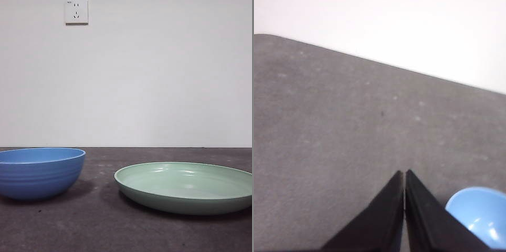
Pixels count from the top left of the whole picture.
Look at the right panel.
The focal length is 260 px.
**Along the tool's pointing axis, how far past the tip is the blue bowl seen at (500, 221)?**
Approximately 0.159m

**What lateral correction lines the TCP up with the blue bowl seen at (500, 221)?**
Right: 0.121m

**wrist cam says up or down from the gripper axis for the blue bowl seen at (500, 221)?**
Down

